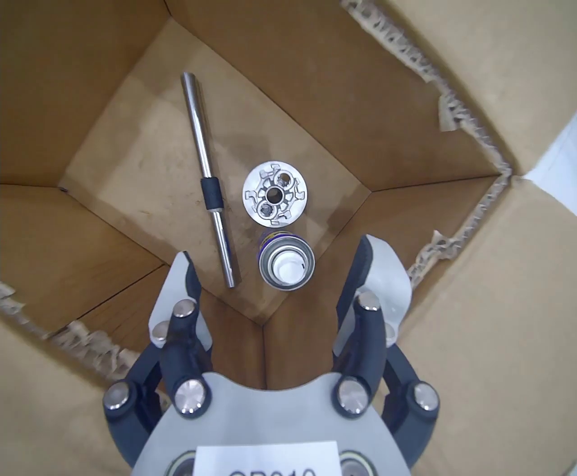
viewer distance to the spot at pixel (251, 425) = 0.054 metres
the spot at pixel (335, 114) depth value = 0.179 metres
depth diff the spot at pixel (113, 68) - the spot at pixel (372, 125) = 0.035 metres
measured depth of the spot at pixel (311, 62) = 0.145 metres
the spot at pixel (429, 112) camera distance = 0.116 metres
